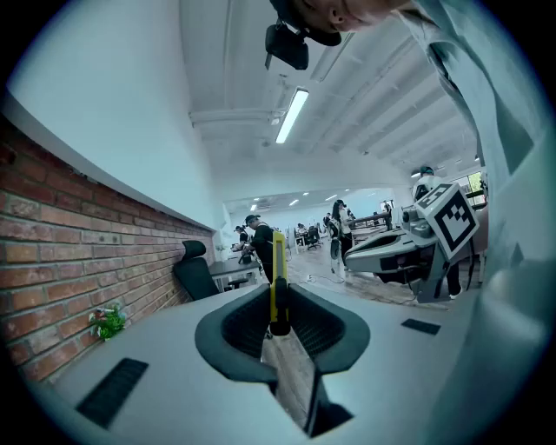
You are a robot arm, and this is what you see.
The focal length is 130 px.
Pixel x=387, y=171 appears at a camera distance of 396 centimeters.
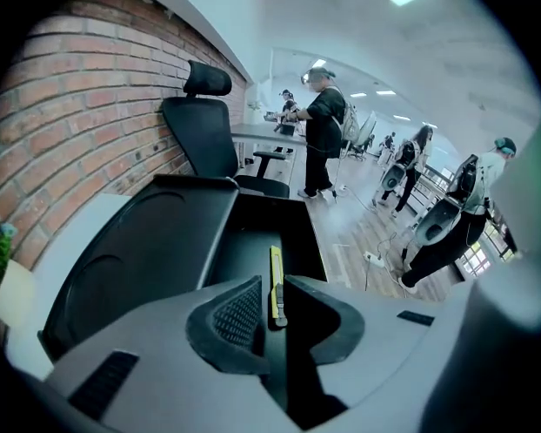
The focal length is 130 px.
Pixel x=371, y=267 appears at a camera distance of 105 centimeters.
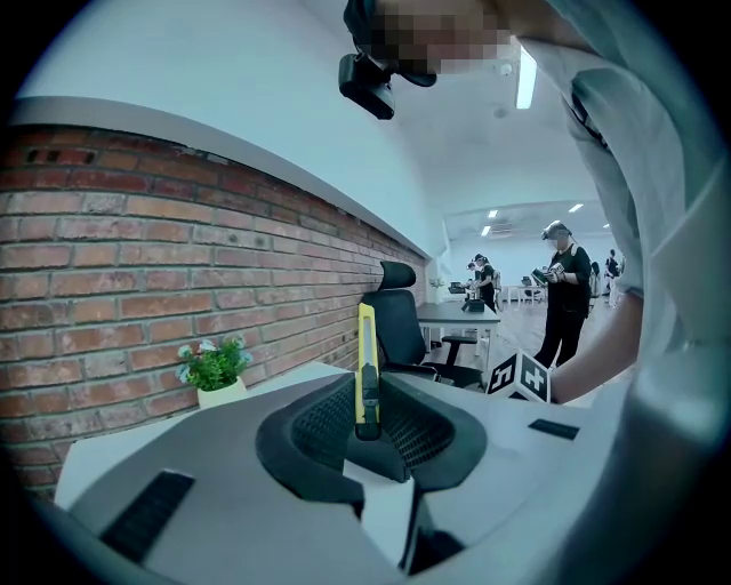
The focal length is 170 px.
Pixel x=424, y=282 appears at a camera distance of 256 centimeters.
